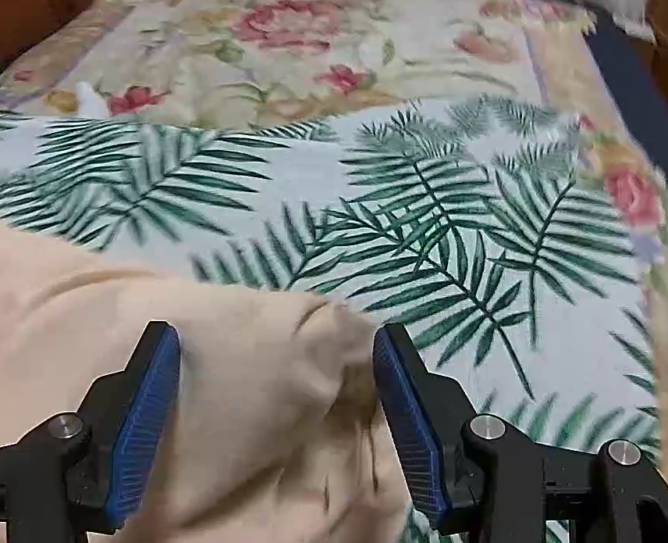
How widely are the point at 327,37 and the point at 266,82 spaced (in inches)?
8.48

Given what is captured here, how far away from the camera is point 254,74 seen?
0.801 meters

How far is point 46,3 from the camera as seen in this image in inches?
39.84

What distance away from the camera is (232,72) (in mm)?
803

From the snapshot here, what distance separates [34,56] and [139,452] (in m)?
1.095

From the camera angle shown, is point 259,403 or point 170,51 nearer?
point 259,403

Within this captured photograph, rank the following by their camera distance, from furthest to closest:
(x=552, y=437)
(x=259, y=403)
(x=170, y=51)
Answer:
1. (x=170, y=51)
2. (x=552, y=437)
3. (x=259, y=403)

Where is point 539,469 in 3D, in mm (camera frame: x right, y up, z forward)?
(35, -34, 72)

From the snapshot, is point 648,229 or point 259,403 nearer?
point 259,403

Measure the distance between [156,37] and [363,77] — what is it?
0.465 meters

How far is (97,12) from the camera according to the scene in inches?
39.69

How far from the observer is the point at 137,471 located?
0.261 ft

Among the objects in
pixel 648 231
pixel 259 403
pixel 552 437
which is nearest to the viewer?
pixel 259 403

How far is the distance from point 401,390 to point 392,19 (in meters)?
1.061

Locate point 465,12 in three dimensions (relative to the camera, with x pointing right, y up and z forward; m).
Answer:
(0.330, 0.602, 1.024)

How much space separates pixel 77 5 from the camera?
3.851 feet

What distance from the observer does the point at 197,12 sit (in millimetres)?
993

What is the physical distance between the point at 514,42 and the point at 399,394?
1.054m

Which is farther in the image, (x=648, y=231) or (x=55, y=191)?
(x=648, y=231)

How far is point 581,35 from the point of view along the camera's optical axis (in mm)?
997

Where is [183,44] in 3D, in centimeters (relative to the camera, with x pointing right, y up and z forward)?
(-29.5, 45.0, 87.2)

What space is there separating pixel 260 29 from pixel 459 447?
1014 mm

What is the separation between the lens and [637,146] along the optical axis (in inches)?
28.38
